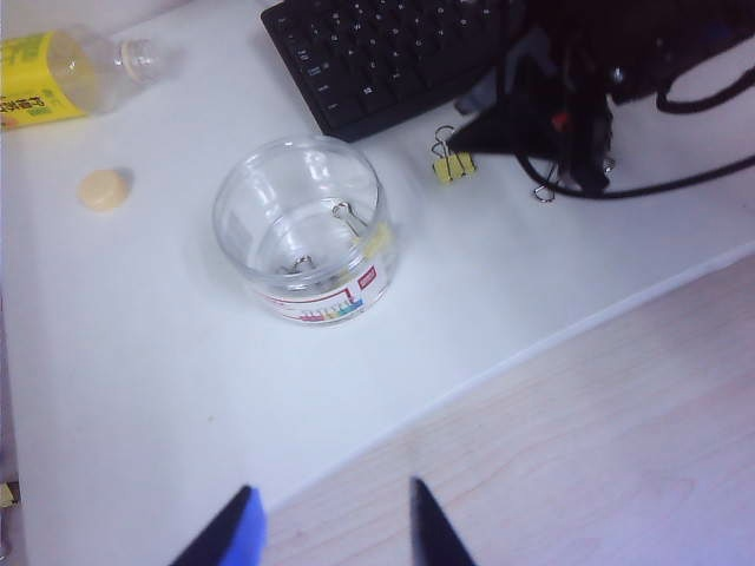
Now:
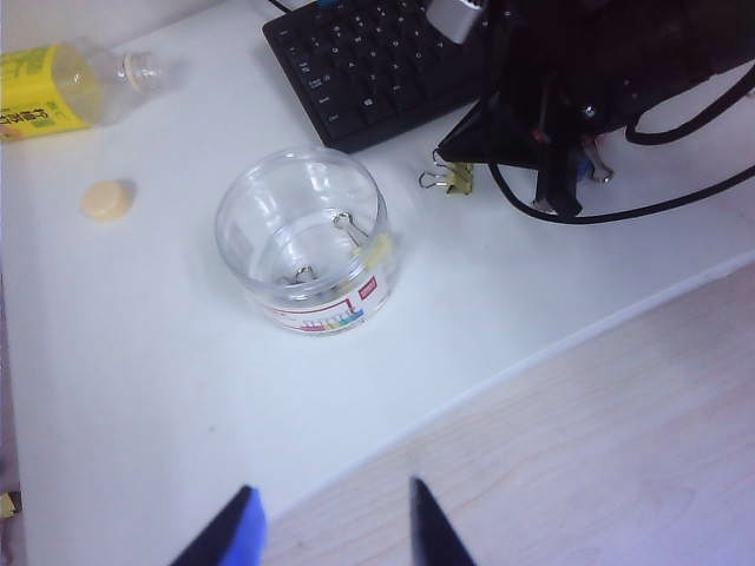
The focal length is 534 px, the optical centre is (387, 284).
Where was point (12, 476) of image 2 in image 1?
[11, 467]
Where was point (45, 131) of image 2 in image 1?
[41, 120]
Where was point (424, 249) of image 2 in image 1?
[423, 239]
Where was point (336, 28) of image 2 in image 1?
[335, 16]
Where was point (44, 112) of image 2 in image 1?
[40, 100]
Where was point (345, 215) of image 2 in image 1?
[344, 204]
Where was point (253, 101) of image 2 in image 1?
[251, 90]
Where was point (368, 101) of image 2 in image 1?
[368, 90]
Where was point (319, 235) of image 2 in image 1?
[318, 225]
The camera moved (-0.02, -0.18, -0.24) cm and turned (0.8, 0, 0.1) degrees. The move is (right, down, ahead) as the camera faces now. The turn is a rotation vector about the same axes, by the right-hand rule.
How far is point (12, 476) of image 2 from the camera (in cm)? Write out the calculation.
In image 1: (11, 467)
Lens distortion: small
With the camera's turn undone = (11, 467) rotated by (-0.8, 0, -0.1) degrees = (9, 476)
Disparity in x = 9 - 12 = -3 px, too small to triangulate
Depth by eye: about 38.8 cm
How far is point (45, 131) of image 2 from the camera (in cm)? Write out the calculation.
In image 1: (41, 120)
Lens distortion: small
With the camera's turn undone = (41, 120) rotated by (-0.8, 0, -0.1) degrees = (42, 129)
Disparity in x = 42 - 45 = -3 px, too small to triangulate
Depth by eye: about 45.8 cm
